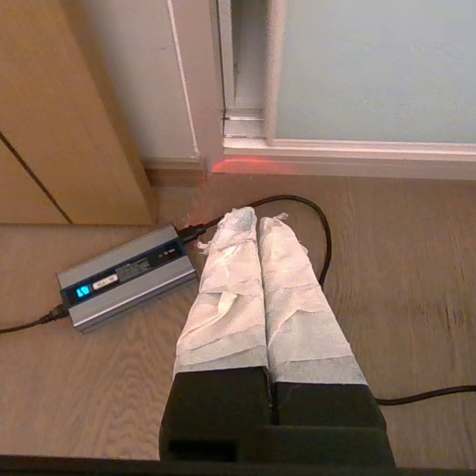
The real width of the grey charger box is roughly 11.0 cm.
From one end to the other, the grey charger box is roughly 22.4 cm.
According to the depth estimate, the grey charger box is 74.9 cm from the camera.
